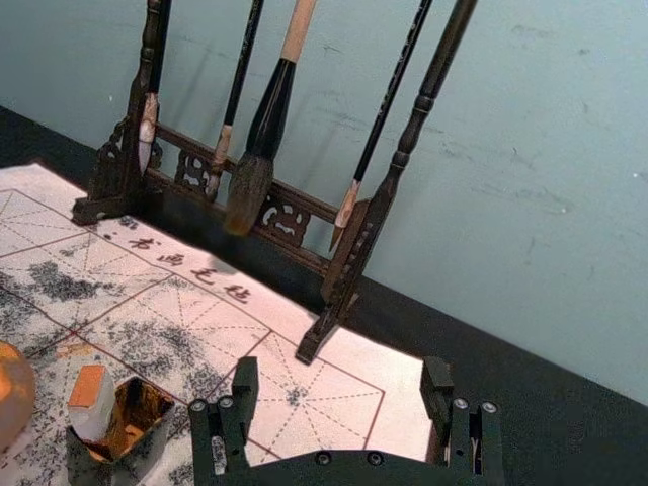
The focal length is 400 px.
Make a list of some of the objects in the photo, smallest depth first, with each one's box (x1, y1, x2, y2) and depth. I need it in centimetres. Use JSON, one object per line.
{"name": "calligraphy brush", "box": [358, 0, 477, 248], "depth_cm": 29.6}
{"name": "white calligraphy mat", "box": [0, 164, 430, 486], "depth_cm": 30.4}
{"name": "calligraphy brush", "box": [224, 0, 316, 236], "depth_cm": 30.6}
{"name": "calligraphy brush", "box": [138, 0, 172, 174], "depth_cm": 35.5}
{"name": "dark wooden brush rack", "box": [73, 0, 374, 363], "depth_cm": 39.0}

